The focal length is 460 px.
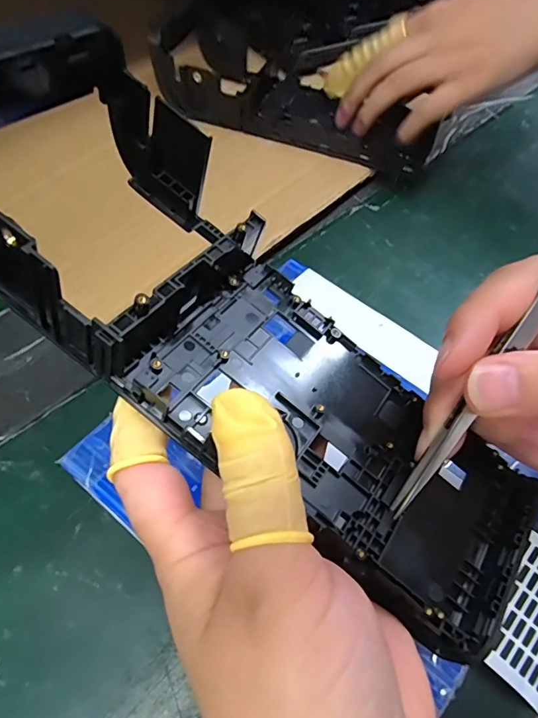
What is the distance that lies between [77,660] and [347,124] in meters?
0.387

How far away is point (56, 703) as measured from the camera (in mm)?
169

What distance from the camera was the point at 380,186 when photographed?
37.0 cm

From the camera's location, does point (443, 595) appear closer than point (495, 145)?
Yes

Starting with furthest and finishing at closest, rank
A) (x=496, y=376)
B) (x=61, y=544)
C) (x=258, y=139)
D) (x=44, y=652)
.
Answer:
1. (x=258, y=139)
2. (x=61, y=544)
3. (x=44, y=652)
4. (x=496, y=376)

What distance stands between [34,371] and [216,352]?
0.503 feet

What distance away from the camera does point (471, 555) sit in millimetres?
149

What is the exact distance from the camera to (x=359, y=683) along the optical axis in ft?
0.282

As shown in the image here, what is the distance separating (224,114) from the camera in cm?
37.8

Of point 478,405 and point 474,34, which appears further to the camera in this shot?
point 474,34

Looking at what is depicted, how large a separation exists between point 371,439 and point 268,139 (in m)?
0.293

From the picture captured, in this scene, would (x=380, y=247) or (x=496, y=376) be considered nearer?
(x=496, y=376)

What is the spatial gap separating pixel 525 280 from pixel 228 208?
0.233 m

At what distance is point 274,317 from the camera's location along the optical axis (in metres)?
0.173

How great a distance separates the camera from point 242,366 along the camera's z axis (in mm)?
157

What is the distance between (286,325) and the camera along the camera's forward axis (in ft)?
0.567

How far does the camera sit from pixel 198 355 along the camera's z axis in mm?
152

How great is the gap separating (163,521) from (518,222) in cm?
35.5

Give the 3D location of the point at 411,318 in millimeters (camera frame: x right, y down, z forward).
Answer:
(93, -22, 303)

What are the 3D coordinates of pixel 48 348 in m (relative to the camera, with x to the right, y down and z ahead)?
(-0.125, -0.003, 0.267)

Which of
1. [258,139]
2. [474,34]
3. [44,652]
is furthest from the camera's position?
[258,139]

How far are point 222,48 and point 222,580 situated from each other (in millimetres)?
436

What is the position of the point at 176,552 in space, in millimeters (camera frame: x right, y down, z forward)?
(-24, 52, 115)
